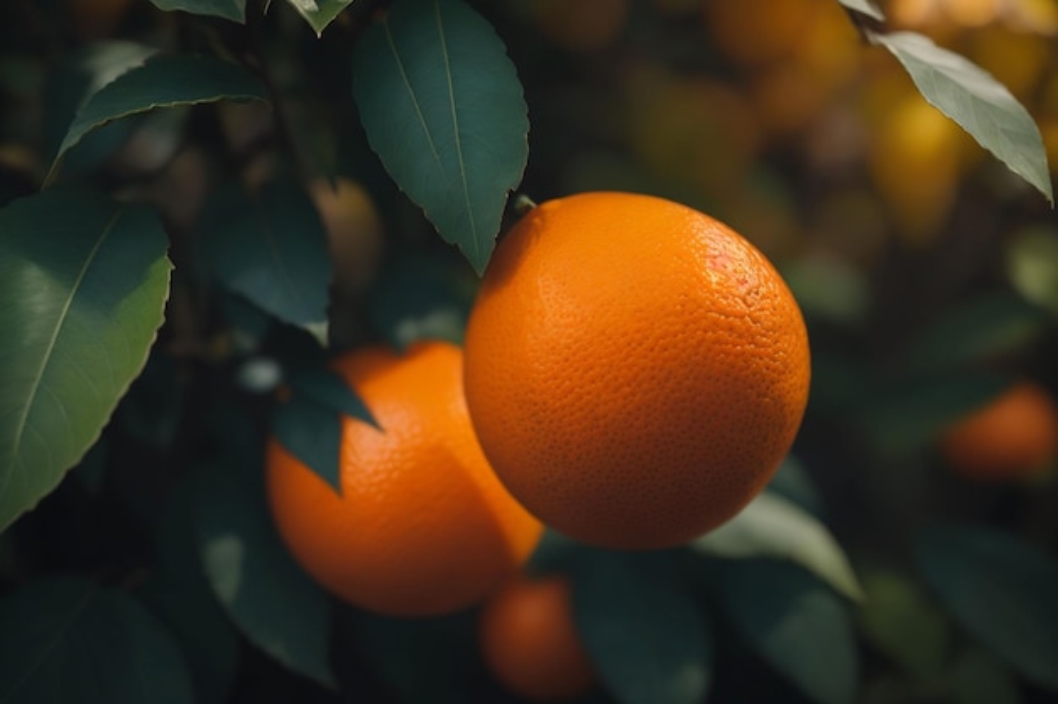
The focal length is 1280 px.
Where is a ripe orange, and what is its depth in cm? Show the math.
Pixel: (632, 368)
Endpoints: (561, 200), (700, 530)
Apparent size = √((700 − 561)² + (530 − 200)²) = 358 px
Actual size ≈ 7.6 cm
Distance = focal length × actual size / apparent size = 1280 × 7.6 / 358 = 27.2 cm
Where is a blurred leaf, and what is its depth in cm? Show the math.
Pixel: (261, 576)
Endpoints: (207, 483), (328, 686)
Apparent size = √((328 − 207)² + (686 − 483)²) = 236 px
Actual size ≈ 6.1 cm
Distance = focal length × actual size / apparent size = 1280 × 6.1 / 236 = 33.1 cm
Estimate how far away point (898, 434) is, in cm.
43.4
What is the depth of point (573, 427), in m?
0.267
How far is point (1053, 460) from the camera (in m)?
0.473
